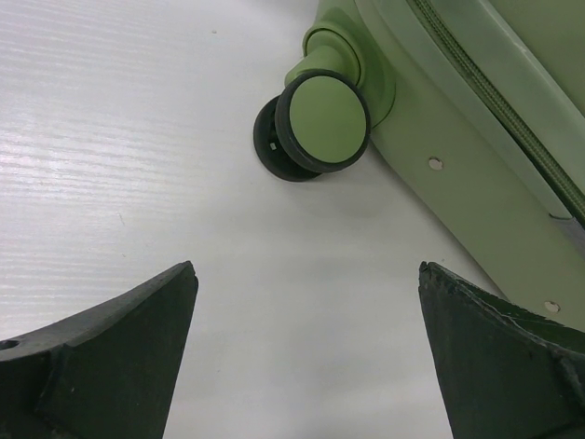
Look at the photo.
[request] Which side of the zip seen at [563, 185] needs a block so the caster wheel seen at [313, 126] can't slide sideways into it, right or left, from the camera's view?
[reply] left
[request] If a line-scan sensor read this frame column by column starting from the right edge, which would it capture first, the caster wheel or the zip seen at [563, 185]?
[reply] the zip
